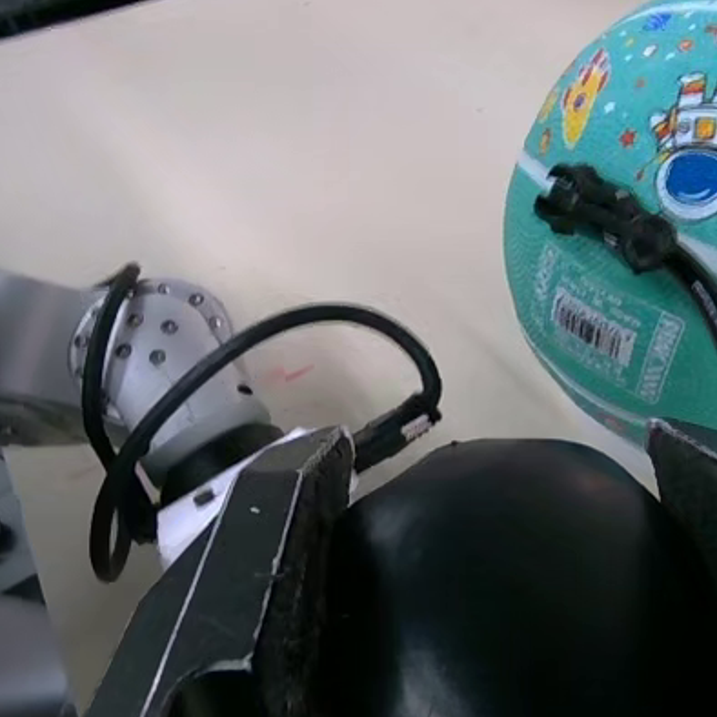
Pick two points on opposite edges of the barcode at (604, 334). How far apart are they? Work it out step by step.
True span ≈ 3.2 cm
Edges: (554, 306), (632, 351)
Apparent span = √((632 − 554)² + (351 − 306)²) = 90 px
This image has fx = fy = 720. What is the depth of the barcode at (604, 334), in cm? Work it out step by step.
Distance from the camera = focal length × true span ÷ apparent span = 720 × 3.2 ÷ 90 = 25.6 cm
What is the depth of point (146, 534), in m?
0.245
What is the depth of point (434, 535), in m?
0.078
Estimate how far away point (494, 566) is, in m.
0.075
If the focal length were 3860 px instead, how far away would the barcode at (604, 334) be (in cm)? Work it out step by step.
Distance from the camera = focal length × true span ÷ apparent span = 3860 × 3.2 ÷ 90 = 137.2 cm
